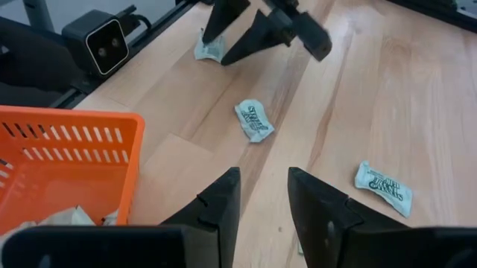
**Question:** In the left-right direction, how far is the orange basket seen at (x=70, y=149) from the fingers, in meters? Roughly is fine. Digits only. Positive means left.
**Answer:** +0.14

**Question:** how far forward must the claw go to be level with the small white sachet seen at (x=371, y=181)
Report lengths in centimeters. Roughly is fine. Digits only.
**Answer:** 10

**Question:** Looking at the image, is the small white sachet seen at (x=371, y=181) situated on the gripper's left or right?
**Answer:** right

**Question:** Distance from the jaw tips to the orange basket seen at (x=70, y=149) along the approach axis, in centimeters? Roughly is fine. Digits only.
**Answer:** 7

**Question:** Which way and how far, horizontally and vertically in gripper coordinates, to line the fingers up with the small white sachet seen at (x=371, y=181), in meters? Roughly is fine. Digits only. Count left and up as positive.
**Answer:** (-0.11, -0.06)

